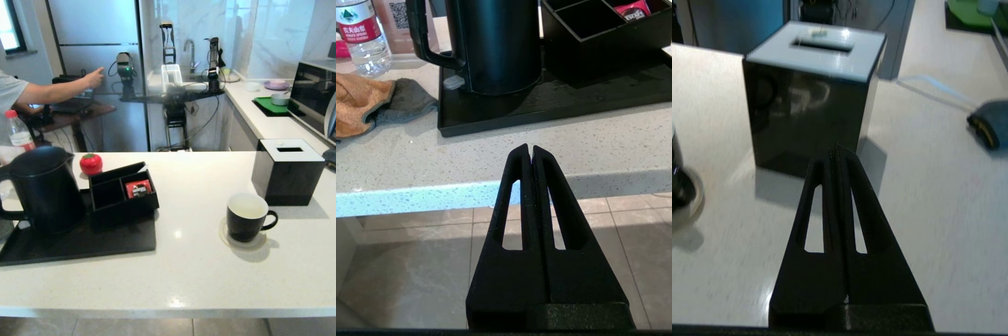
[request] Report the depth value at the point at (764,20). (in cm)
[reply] 158
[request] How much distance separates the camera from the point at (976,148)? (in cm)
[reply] 46
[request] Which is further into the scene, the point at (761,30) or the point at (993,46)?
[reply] point at (761,30)
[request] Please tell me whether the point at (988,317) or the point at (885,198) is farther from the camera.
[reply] point at (885,198)
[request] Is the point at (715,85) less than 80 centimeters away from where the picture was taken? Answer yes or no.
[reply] yes
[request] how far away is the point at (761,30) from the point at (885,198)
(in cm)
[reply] 156
